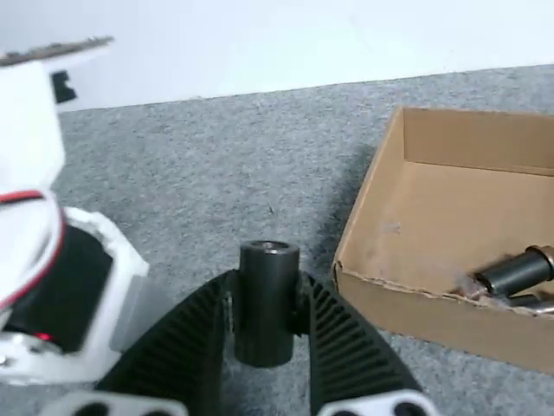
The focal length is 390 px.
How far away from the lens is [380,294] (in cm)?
18.9

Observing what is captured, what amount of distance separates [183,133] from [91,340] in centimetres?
31.9

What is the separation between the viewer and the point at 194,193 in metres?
0.329

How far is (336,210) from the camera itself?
0.943 ft

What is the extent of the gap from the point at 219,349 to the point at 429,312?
0.393ft

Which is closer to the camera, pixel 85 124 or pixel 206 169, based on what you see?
pixel 206 169

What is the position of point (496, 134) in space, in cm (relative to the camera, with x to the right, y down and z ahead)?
(14.5, -5.1, 27.2)

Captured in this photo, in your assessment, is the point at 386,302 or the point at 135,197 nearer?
the point at 386,302

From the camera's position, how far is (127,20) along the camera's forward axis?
1.373 ft

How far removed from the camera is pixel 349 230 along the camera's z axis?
20.0cm

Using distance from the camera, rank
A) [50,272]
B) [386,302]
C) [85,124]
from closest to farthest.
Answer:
[50,272]
[386,302]
[85,124]

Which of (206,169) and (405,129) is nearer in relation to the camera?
(405,129)

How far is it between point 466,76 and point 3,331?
0.435 m

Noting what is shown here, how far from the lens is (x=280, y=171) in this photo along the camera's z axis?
1.092 ft

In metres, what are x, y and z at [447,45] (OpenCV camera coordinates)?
(0.164, -0.167, 0.403)

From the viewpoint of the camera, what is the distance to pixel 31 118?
123 mm

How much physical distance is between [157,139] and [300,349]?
0.286 metres

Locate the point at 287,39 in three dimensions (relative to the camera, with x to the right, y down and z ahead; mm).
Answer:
(0, -179, 415)

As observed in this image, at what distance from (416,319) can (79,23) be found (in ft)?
1.482

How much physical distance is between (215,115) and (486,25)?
0.949 feet

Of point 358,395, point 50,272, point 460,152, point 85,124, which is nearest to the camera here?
point 358,395

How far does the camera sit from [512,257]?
0.232 metres

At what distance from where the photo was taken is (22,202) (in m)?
0.117
